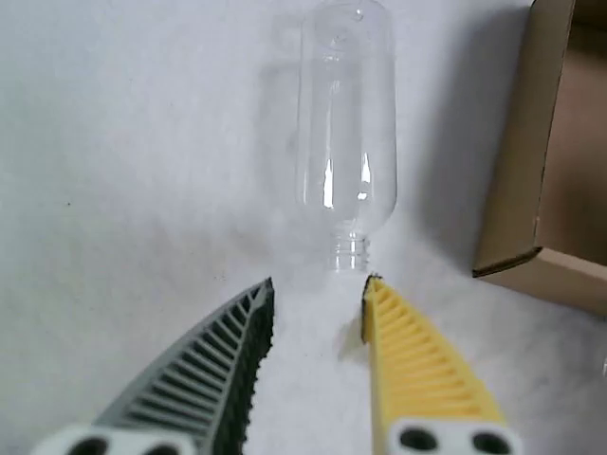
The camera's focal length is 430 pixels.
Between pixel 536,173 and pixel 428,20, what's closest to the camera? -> Between pixel 536,173 and pixel 428,20, the one that comes first in depth is pixel 536,173.
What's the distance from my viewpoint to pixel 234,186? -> Pixel 234,186 lies at roughly 19.9 cm from the camera.
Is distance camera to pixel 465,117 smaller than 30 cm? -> Yes.
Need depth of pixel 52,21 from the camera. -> The z-distance from the camera to pixel 52,21 is 21.8 cm.
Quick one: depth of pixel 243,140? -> In this image, the depth of pixel 243,140 is roughly 20.5 cm.
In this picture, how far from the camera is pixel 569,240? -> In camera coordinates, pixel 569,240 has a depth of 19.5 cm.
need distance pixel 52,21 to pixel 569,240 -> The straight-line distance between pixel 52,21 and pixel 569,240 is 27.3 cm.
